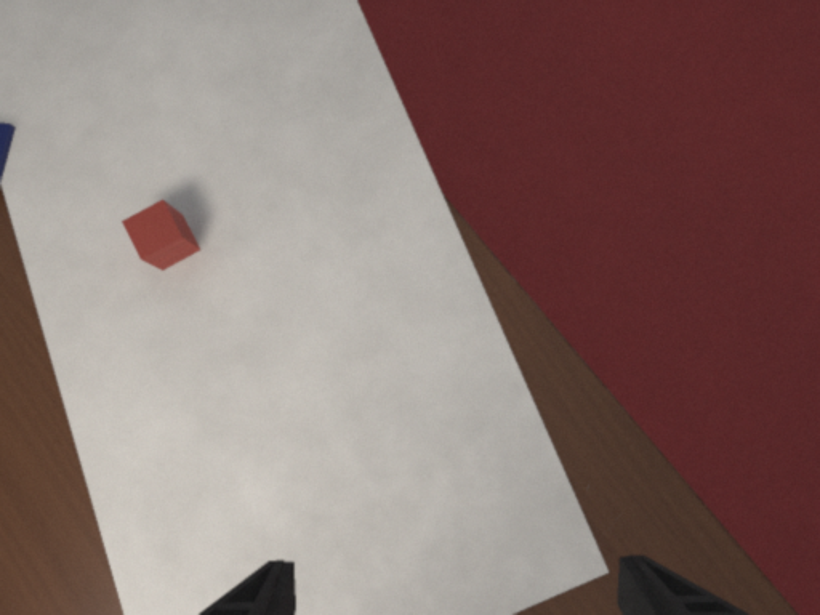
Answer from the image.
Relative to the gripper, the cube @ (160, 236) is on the left.
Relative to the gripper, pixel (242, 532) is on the left.
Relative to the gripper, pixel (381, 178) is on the left.
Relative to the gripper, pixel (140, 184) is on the left.
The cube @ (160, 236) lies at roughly thirty-four centimetres from the camera.
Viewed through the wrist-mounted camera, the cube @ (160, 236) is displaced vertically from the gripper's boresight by seven centimetres up.
